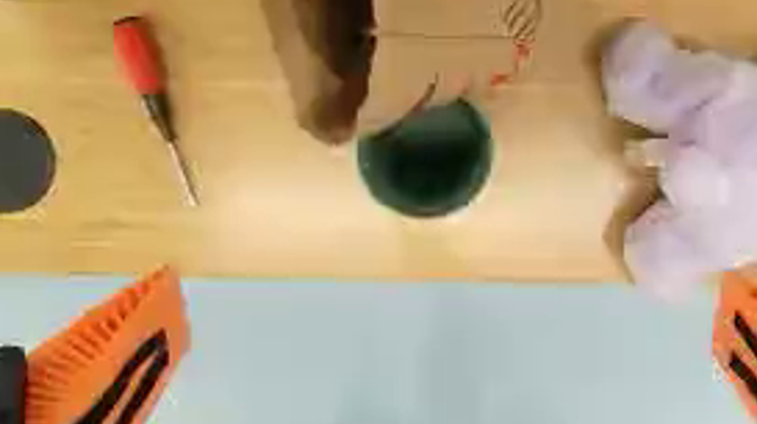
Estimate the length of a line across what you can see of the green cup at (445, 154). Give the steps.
True size ≈ 8.6 cm
Edges: (371, 194), (489, 132)
Apparent size = √((489 - 371)² + (194 - 132)²) = 133 px
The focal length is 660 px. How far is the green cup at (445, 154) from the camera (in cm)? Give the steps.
Depth = focal length · true size / apparent size = 660 · 8.6 / 133 = 42.7 cm
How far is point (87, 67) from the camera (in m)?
0.583
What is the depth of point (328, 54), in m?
0.314
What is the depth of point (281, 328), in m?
1.292
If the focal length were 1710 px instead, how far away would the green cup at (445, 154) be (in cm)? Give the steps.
Depth = focal length · true size / apparent size = 1710 · 8.6 / 133 = 110.6 cm
